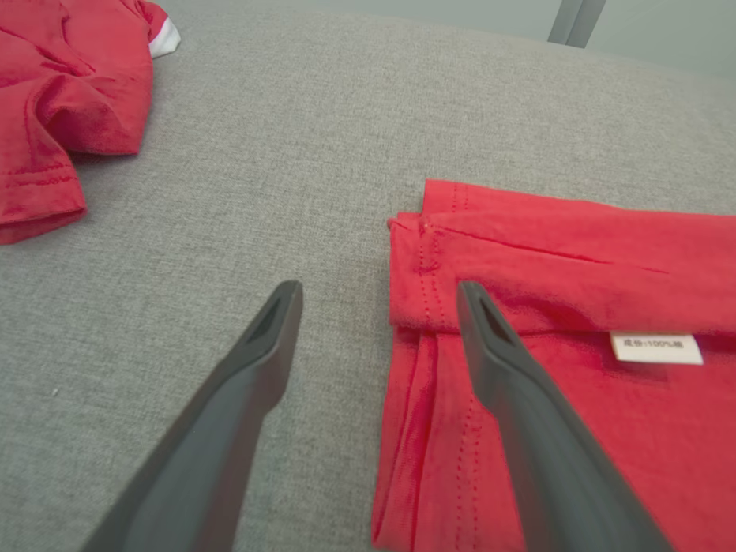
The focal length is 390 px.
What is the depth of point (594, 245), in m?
0.136
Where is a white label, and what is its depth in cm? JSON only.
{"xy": [655, 347], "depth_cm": 12.4}
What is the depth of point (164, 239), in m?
0.158
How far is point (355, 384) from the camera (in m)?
0.131
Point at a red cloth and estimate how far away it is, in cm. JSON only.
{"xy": [651, 268], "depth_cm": 13.4}
